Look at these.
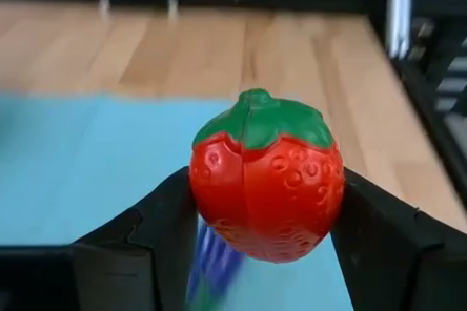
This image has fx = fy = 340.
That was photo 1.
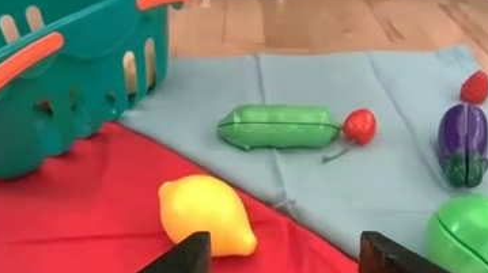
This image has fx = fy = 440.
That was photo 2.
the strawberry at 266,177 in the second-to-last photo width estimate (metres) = 0.039
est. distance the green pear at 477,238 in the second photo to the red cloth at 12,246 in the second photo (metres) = 0.247
